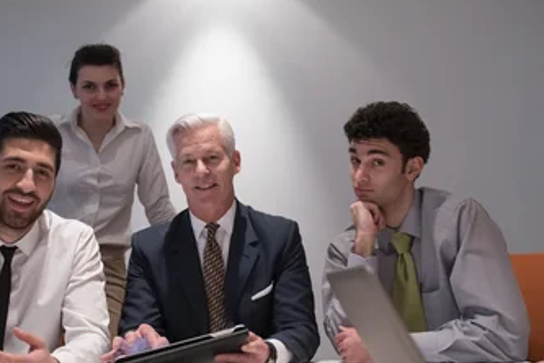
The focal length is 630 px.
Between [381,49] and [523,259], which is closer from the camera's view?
[523,259]

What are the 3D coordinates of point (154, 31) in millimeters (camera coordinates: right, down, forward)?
(-762, -966, 4148)

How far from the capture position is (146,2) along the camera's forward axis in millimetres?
4175

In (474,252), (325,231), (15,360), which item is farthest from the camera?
(325,231)

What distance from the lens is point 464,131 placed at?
13.3 feet

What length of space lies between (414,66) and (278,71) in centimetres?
87

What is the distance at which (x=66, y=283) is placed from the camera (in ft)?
6.18

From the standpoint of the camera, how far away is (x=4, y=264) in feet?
5.95

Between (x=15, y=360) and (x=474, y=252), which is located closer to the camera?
(x=15, y=360)

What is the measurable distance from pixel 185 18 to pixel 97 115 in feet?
4.55

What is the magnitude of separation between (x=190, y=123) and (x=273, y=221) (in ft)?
1.41

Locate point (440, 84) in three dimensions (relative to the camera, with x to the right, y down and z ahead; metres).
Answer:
(1.08, -0.62, 4.08)

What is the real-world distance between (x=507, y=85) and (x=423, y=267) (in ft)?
8.02

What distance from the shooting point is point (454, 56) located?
4105 mm

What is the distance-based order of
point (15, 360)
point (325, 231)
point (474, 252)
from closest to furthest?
1. point (15, 360)
2. point (474, 252)
3. point (325, 231)

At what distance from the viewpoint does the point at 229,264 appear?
201cm

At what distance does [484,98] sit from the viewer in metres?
4.06

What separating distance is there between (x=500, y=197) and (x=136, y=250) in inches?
106

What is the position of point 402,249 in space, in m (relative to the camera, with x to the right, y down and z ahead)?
(0.43, 0.22, 2.06)

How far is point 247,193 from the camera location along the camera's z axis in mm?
4028

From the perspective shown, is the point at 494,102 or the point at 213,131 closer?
the point at 213,131

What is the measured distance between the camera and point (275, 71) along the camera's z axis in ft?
13.5

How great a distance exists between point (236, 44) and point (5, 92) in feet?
4.92
